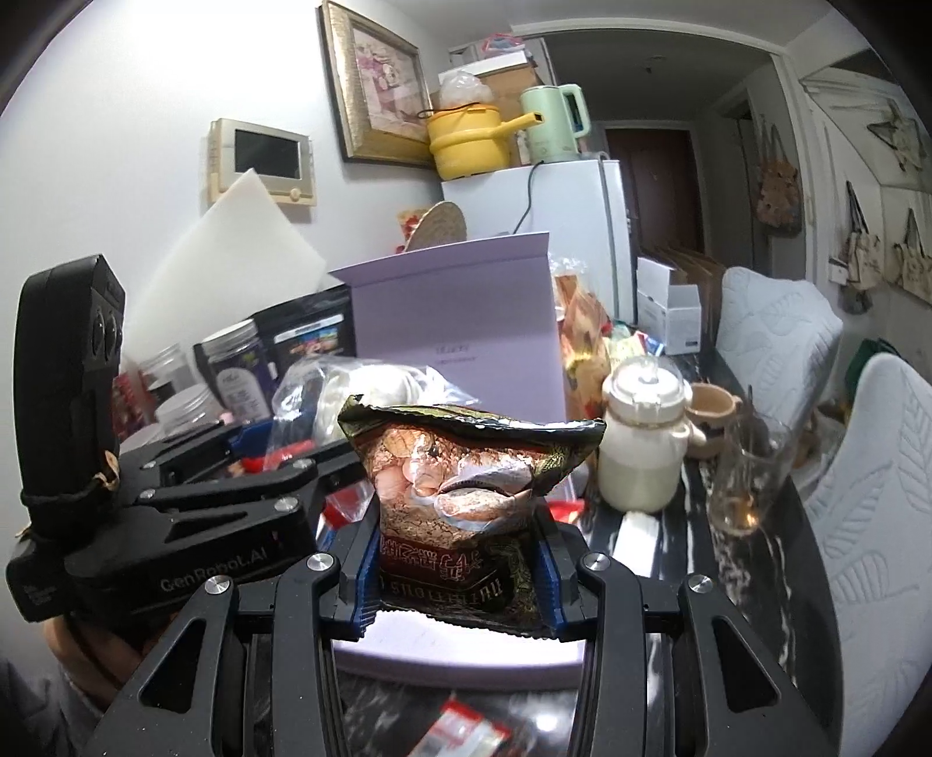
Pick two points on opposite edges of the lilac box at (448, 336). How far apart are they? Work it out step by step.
Physical span ≈ 22.1 cm
Edges: (356, 346), (556, 326)
Span in the image = √((556 − 356)² + (346 − 326)²) = 201 px
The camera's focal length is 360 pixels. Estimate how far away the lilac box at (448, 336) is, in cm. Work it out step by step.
Depth = focal length × physical span ÷ span in the image = 360 × 22.1 ÷ 201 = 39.6 cm
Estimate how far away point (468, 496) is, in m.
0.087
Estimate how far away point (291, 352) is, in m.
0.385
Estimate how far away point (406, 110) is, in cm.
78.6
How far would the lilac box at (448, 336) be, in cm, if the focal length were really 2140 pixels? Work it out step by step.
Depth = focal length × physical span ÷ span in the image = 2140 × 22.1 ÷ 201 = 235.3 cm
